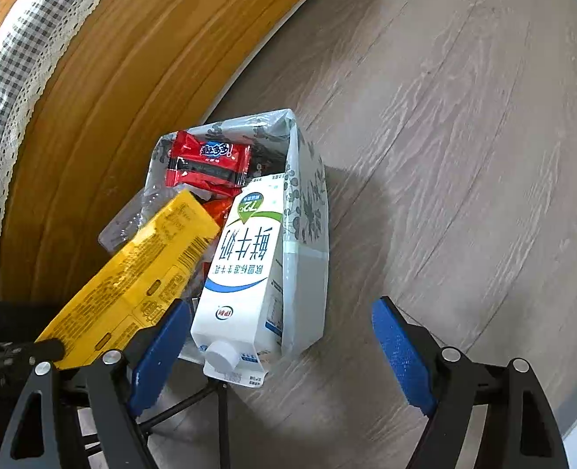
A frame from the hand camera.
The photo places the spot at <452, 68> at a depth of 351 millimetres.
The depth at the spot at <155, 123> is 386 millimetres.
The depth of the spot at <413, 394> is 69 millimetres.
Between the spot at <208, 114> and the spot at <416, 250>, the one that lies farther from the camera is the spot at <208, 114>.
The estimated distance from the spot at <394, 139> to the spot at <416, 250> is 176 millimetres.
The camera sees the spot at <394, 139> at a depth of 384 millimetres.
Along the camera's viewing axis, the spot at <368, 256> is 382 millimetres out.
